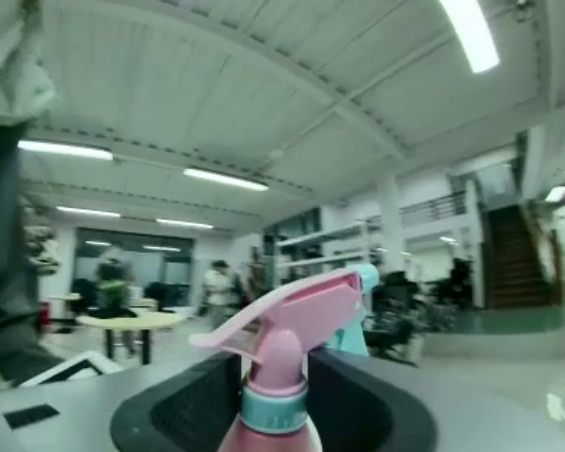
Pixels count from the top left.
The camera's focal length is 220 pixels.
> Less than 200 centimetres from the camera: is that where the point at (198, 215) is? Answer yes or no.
No.
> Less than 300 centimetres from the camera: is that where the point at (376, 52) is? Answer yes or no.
Yes.
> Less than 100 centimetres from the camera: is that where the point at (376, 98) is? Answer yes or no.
No.
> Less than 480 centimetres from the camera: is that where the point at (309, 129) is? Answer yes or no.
Yes.
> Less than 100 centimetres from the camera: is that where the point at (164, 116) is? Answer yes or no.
No.
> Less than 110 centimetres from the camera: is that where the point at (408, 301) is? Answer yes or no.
No.
